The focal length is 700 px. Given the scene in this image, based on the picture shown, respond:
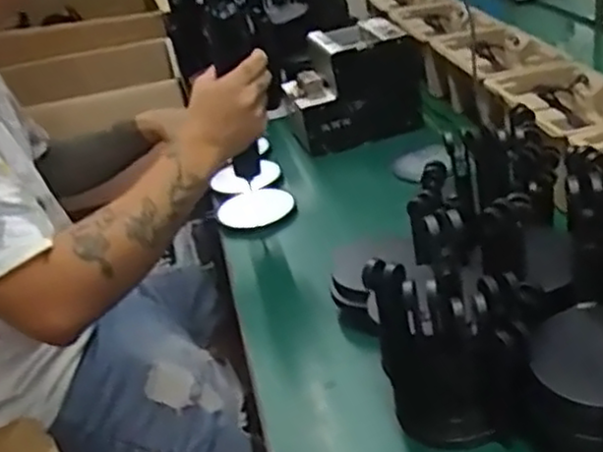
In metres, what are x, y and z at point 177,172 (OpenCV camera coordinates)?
(-0.129, -0.057, 0.792)

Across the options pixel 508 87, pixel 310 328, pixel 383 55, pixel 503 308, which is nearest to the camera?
pixel 503 308

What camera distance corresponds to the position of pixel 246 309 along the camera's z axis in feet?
2.556

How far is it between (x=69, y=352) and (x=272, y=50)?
1.961 feet

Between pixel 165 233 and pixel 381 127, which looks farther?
pixel 381 127

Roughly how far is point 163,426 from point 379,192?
403 millimetres

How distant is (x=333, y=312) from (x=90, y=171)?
60.6 centimetres

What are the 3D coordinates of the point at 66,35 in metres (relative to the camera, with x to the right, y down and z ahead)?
(-0.483, -0.400, 1.597)

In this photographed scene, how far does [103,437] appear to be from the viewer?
923 mm

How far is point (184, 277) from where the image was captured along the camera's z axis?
44.80 inches

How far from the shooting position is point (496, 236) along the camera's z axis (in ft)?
1.550

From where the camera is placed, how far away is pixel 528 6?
1693mm

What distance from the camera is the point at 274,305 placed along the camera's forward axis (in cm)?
76.8

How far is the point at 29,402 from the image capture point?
90.4 cm

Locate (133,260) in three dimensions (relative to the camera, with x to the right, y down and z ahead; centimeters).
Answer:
(-17.3, 3.8, 78.3)

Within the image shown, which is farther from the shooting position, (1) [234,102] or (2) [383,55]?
(2) [383,55]

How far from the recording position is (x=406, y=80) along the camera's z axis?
3.269 feet

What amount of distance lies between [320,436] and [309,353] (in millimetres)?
108

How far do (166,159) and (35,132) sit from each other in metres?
0.452

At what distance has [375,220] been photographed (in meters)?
0.829

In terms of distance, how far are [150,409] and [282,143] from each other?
409 mm

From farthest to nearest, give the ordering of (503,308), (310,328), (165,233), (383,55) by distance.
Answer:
(383,55) → (165,233) → (310,328) → (503,308)

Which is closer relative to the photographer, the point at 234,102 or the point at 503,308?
the point at 503,308
